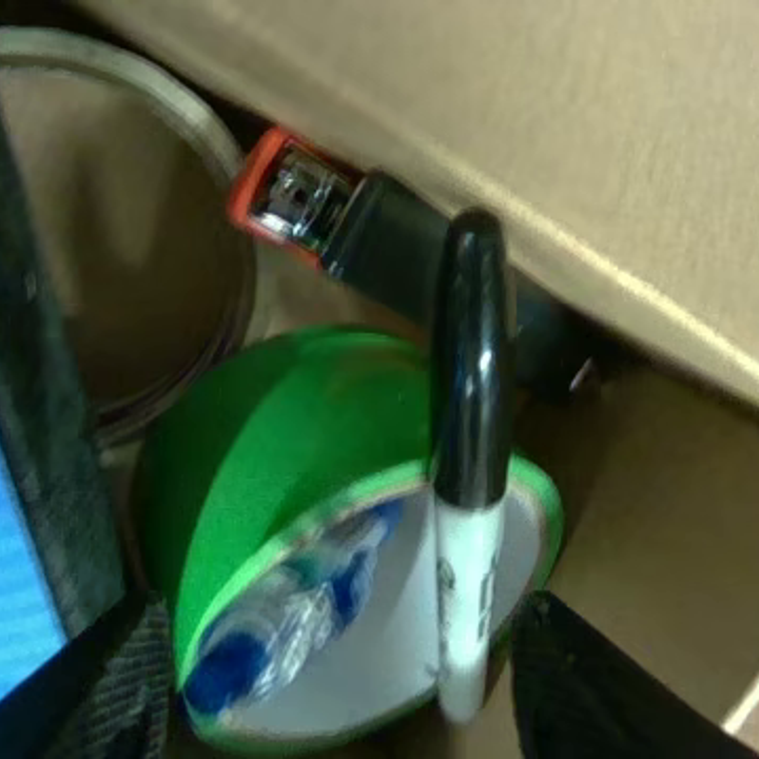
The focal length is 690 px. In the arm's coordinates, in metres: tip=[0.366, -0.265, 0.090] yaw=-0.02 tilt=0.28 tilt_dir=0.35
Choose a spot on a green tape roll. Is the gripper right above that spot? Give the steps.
Green tape roll: at (289, 443)
Going straight down, the gripper lands at: (307, 529)
Offset right in the image: about 0.000 m
Offset up in the image: about 0.010 m
Image right, in the arm's axes = (cos(yaw), sin(yaw)) = (cos(-0.02), sin(-0.02)) = (1.000, -0.020)
Image up, in the arm's axes = (-sin(yaw), cos(yaw)) = (0.020, 1.000)
Move = offset right * image right + offset up * image up = 0.000 * (1.000, -0.020) + 0.010 * (0.020, 1.000) = (0.000, 0.010) m
Target = tip + move = (0.366, -0.265) + (0.000, 0.010) = (0.366, -0.255) m
Length of the move = sqrt(0.000^2 + 0.010^2) = 0.010 m
Lined up (within 0.02 m)? 0.010 < 0.02, so yes
